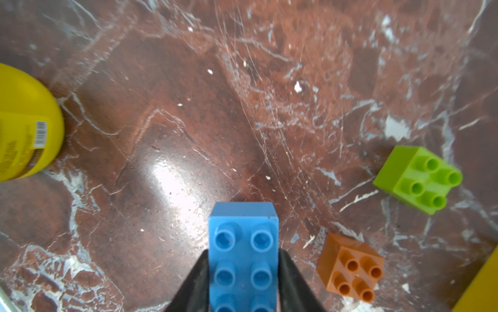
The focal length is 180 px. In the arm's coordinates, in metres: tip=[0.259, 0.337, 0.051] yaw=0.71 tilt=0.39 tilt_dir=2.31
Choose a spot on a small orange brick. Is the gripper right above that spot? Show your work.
Small orange brick: at (350, 265)
Spot straight below the gripper: (244, 257)
Error right in the picture ≈ 0.072 m
Error up in the picture ≈ -0.019 m
Picture right, in the arm's axes = (cos(yaw), sin(yaw)) = (cos(0.71), sin(0.71)) = (0.758, 0.652)
Picture up, in the arm's axes = (-sin(yaw), cos(yaw)) = (-0.652, 0.758)
Move = error right × picture right + error up × picture up = 0.072 × (0.758, 0.652) + (-0.019) × (-0.652, 0.758) = (0.067, 0.033) m
New position = tip + move = (0.259, 0.337) + (0.067, 0.033) = (0.326, 0.370) m
Length of the move = √(0.067² + 0.033²) = 0.075 m
Lined up (within 0.02 m)? 0.075 ≥ 0.02, so no
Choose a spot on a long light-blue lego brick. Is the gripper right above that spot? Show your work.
Long light-blue lego brick: at (242, 223)
Spot straight below the gripper: (244, 257)
Error right in the picture ≈ -0.001 m
Error up in the picture ≈ 0.022 m
Picture right, in the arm's axes = (cos(yaw), sin(yaw)) = (cos(0.71), sin(0.71)) = (0.758, 0.652)
Picture up, in the arm's axes = (-sin(yaw), cos(yaw)) = (-0.652, 0.758)
Move = error right × picture right + error up × picture up = -0.001 × (0.758, 0.652) + 0.022 × (-0.652, 0.758) = (-0.015, 0.016) m
New position = tip + move = (0.259, 0.337) + (-0.015, 0.016) = (0.244, 0.353) m
Length of the move = √((-0.015)² + 0.016²) = 0.022 m
Lined up (within 0.02 m)? 0.022 ≥ 0.02, so no
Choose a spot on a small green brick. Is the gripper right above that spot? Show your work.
Small green brick: at (417, 177)
Spot straight below the gripper: (244, 257)
Error right in the picture ≈ 0.111 m
Error up in the picture ≈ 0.037 m
Picture right, in the arm's axes = (cos(yaw), sin(yaw)) = (cos(0.71), sin(0.71)) = (0.758, 0.652)
Picture up, in the arm's axes = (-sin(yaw), cos(yaw)) = (-0.652, 0.758)
Move = error right × picture right + error up × picture up = 0.111 × (0.758, 0.652) + 0.037 × (-0.652, 0.758) = (0.060, 0.100) m
New position = tip + move = (0.259, 0.337) + (0.060, 0.100) = (0.319, 0.437) m
Length of the move = √(0.060² + 0.100²) = 0.117 m
Lined up (within 0.02 m)? 0.117 ≥ 0.02, so no
